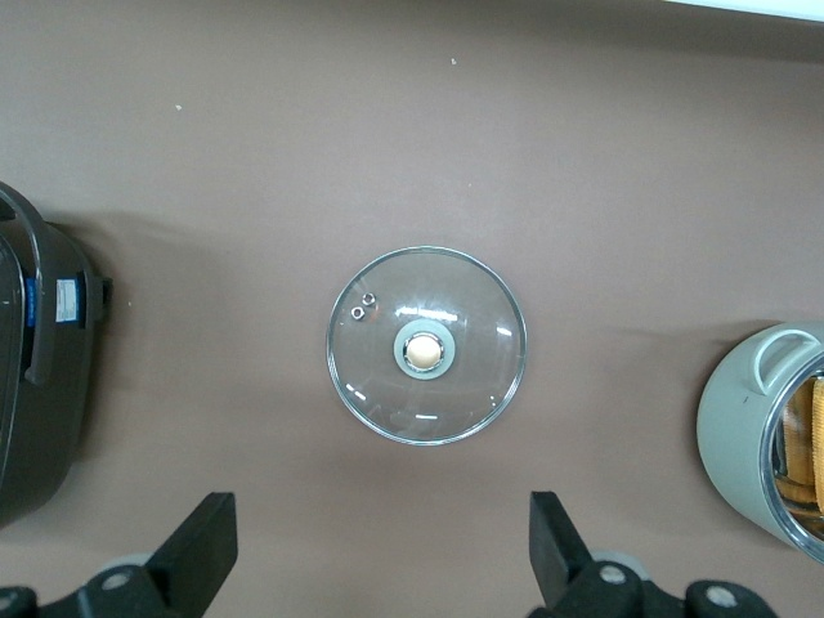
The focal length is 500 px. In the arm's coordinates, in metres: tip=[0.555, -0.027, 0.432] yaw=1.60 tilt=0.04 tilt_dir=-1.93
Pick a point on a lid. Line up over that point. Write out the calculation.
Lid: at (428, 334)
Going straight down, the gripper lands at: (419, 340)
Gap right in the image ≈ 0.010 m
Gap up in the image ≈ 0.007 m
Image right, in the arm's axes = (cos(yaw), sin(yaw)) = (cos(1.60), sin(1.60)) = (-0.029, 1.000)
Image up, in the arm's axes = (-sin(yaw), cos(yaw)) = (-1.000, -0.029)
Move = gap right × image right + gap up × image up = 0.010 × (-0.029, 1.000) + 0.007 × (-1.000, -0.029) = (-0.007, 0.010) m
Target = tip + move = (0.555, -0.027) + (-0.007, 0.010) = (0.548, -0.017) m
Distance to move = √((-0.007)² + 0.010²) = 0.012 m
Lined up before moving (within 0.02 m)? 0.012 < 0.02, so yes
